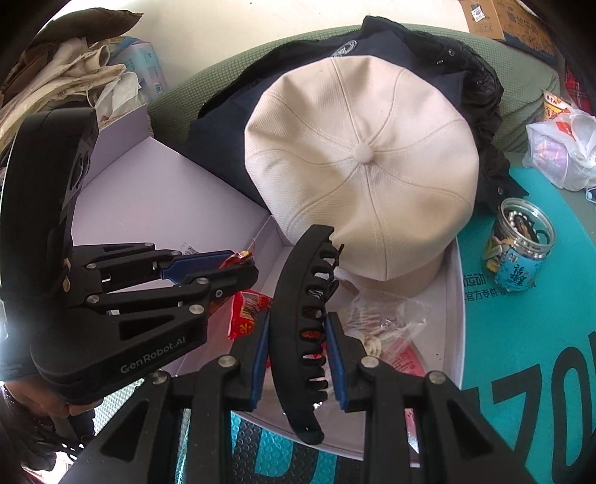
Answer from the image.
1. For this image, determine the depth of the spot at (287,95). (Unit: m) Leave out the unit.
0.186
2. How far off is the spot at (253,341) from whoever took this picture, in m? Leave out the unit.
0.094
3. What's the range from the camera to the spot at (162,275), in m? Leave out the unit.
0.136
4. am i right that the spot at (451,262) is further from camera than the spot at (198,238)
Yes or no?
No
